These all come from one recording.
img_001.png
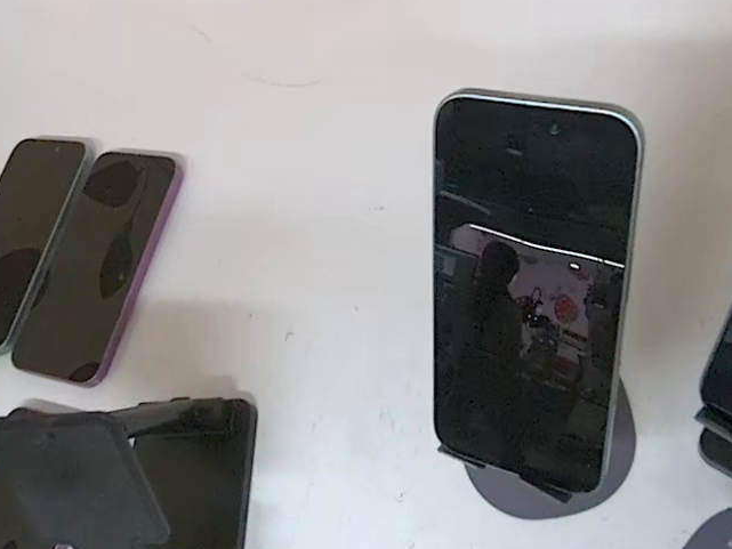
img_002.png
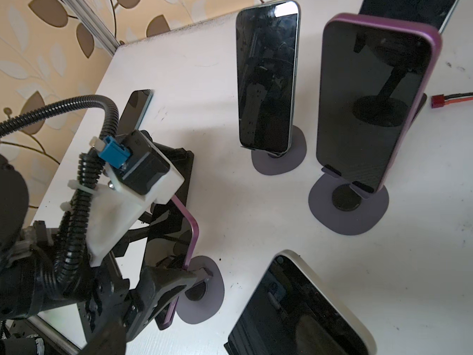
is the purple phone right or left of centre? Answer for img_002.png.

right

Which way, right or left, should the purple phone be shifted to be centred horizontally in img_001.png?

right

